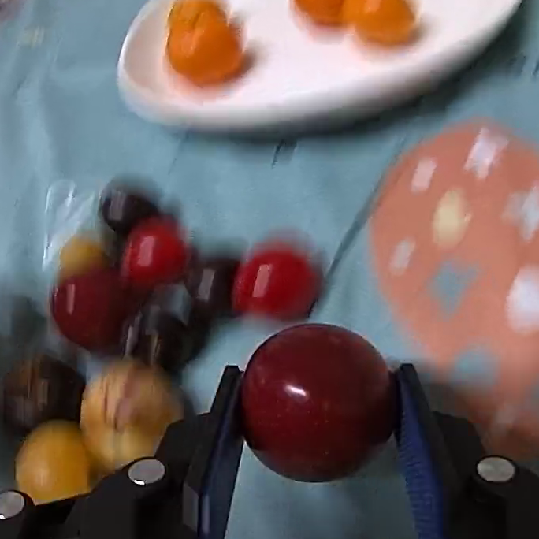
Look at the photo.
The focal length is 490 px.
To pick up the dark fruit near x=318, y=388, how wide is it across? No need to be exact. Spell it out.
Four centimetres
Looking at this photo, what's the depth of the dark fruit near x=318, y=388? No need to be exact. Spell it out.
Ten centimetres
